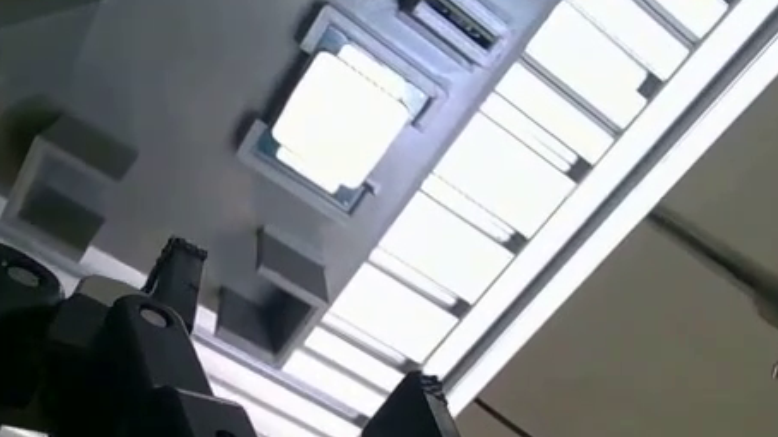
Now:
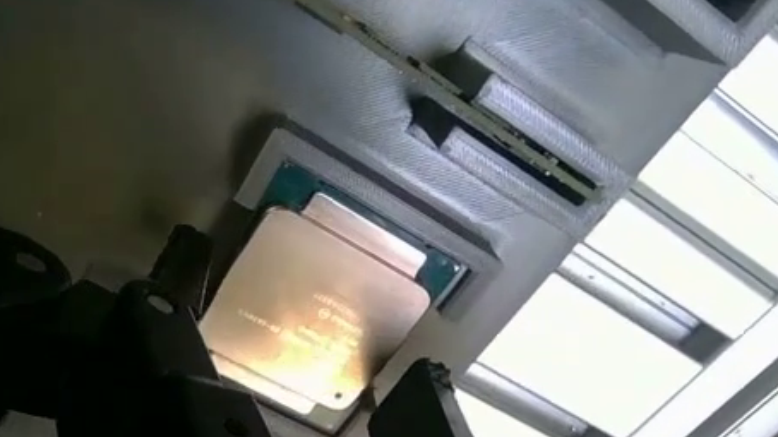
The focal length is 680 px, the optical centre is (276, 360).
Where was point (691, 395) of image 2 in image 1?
[568, 206]
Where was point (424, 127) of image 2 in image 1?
[404, 12]
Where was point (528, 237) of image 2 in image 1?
[465, 83]
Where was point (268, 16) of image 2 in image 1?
out of view
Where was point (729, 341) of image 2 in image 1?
[592, 166]
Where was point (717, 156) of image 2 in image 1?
[575, 40]
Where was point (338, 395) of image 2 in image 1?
[352, 175]
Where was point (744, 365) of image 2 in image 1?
[602, 184]
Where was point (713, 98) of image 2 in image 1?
[570, 4]
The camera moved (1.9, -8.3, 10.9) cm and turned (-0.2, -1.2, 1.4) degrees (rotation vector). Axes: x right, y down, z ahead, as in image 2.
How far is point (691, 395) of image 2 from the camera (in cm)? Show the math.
Same point in image 1: (568, 206)
Lens distortion: small
Corrected for the turn = (568, 206) rotated by (0.2, 1.2, -1.4) degrees = (581, 195)
Disparity in y = 195 - 395 = -200 px
Pixels from centre = 195 - 360 = -165 px
Depth = (focal length × move down - pixels from centre × move ahead) / disparity = (680 × (-8.3) - (-165) × 10.9) / (-200) = (-5644 - (-1798.5)) / (-200) = -3845.5 / (-200) = 19.2 cm
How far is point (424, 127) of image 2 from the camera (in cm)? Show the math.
Same point in image 1: (404, 12)
Lens distortion: small
Corrected for the turn = (404, 12) rotated by (0.2, 1.2, -1.4) degrees = (410, 4)
Disparity in y = 4 - 127 = -123 px
Pixels from centre = 4 - 360 = -356 px
Depth = (focal length × move down - pixels from centre × move ahead) / disparity = (680 × (-8.3) - (-356) × 10.9) / (-123) = (-5644 - (-3880.4)) / (-123) = -1763.6 / (-123) = 14.3 cm
